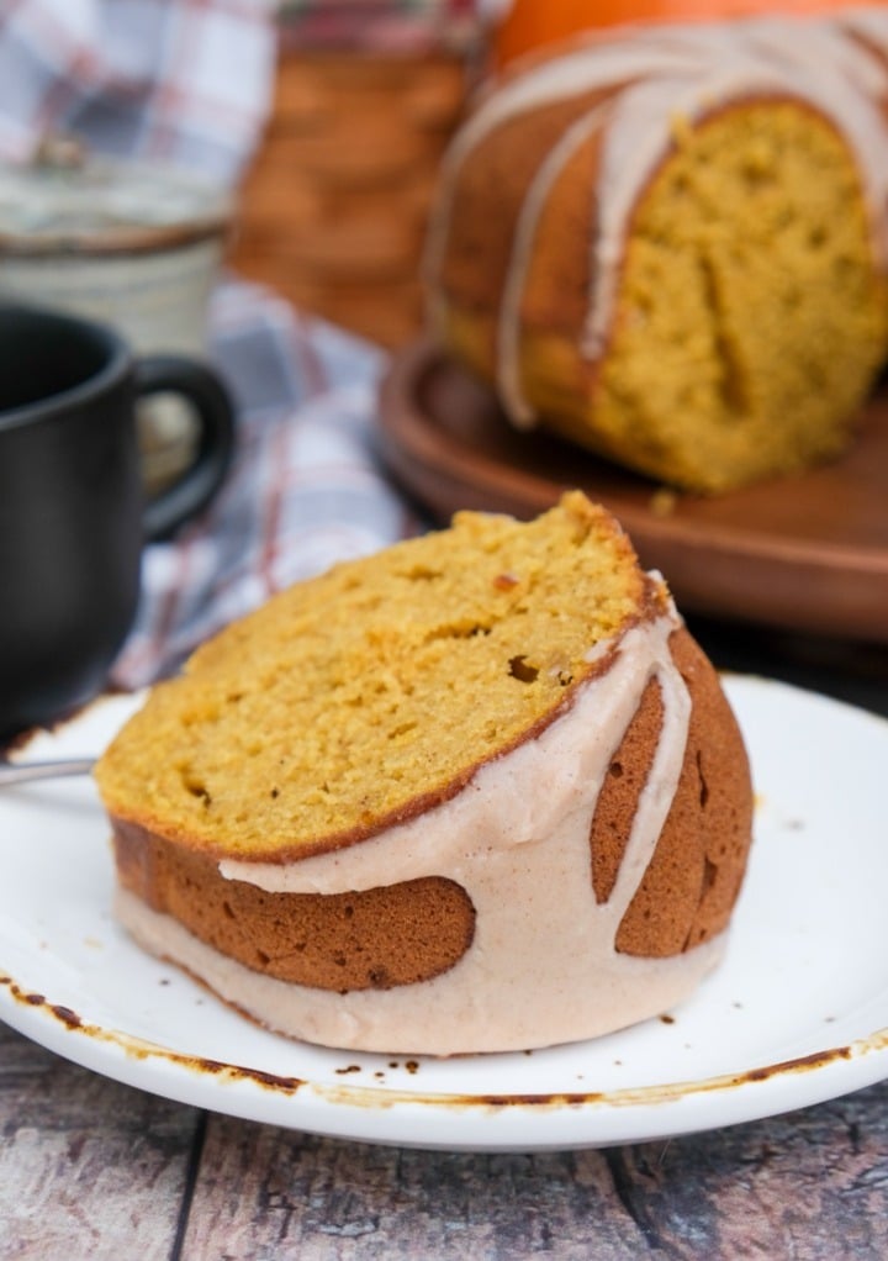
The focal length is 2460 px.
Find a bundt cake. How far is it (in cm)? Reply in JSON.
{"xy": [439, 795], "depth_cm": 35.1}
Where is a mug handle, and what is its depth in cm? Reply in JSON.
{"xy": [207, 446], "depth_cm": 58.6}
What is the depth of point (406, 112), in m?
0.83
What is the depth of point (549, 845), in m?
0.35
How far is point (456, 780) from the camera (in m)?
0.35
